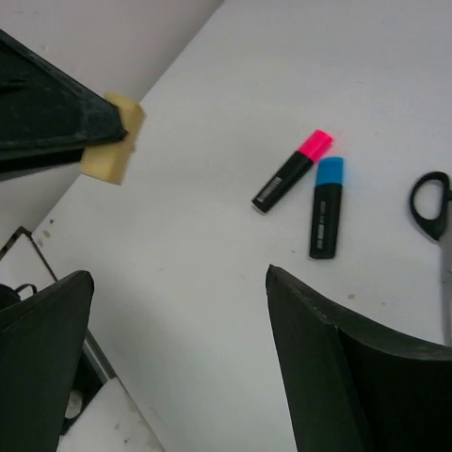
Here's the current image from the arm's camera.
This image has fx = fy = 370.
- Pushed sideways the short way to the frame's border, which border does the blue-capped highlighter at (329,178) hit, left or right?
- right
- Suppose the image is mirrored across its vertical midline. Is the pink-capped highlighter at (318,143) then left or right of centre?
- left
